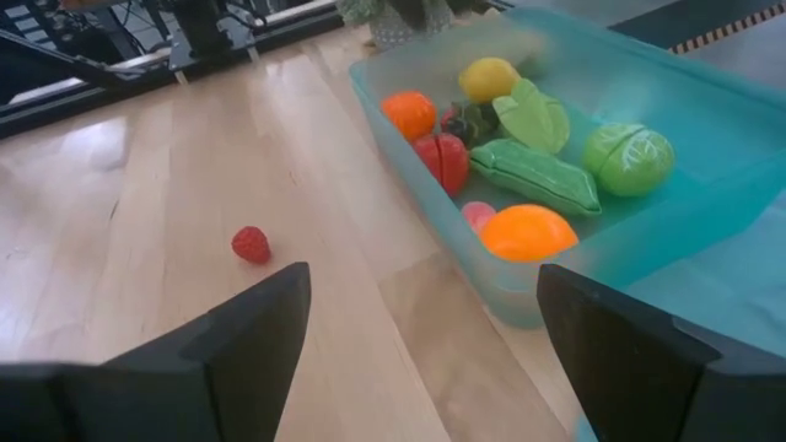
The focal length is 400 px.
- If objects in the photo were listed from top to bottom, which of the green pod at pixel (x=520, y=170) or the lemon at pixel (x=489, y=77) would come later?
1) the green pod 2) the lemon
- 1)
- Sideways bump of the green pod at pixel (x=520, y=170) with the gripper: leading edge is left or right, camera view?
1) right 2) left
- 1)
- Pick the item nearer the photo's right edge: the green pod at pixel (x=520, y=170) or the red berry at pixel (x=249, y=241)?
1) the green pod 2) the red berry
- 1)
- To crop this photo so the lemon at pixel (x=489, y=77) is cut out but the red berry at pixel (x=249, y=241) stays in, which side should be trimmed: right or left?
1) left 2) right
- 2)
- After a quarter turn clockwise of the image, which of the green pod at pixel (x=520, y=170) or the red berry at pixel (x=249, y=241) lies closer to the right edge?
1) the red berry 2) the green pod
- 2)
